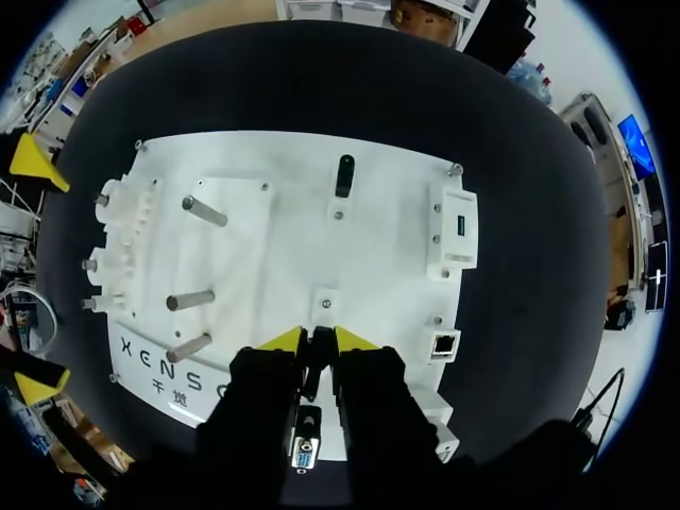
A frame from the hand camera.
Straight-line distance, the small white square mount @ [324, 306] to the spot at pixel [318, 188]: 7.4 centimetres.
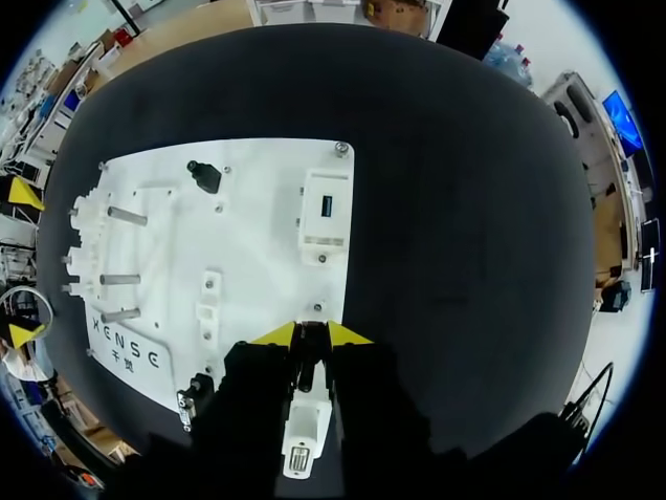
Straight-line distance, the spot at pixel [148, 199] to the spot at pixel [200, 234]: 7.0 centimetres.
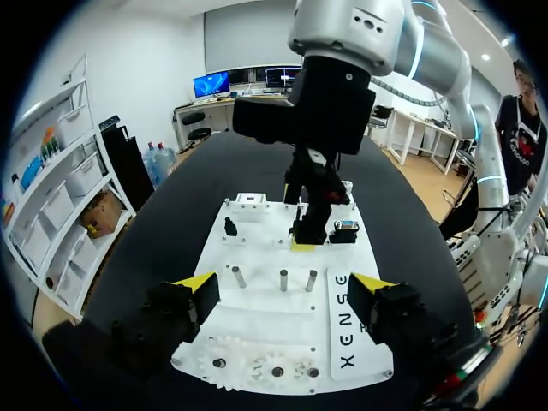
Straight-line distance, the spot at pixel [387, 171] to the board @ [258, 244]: 41.6 centimetres.
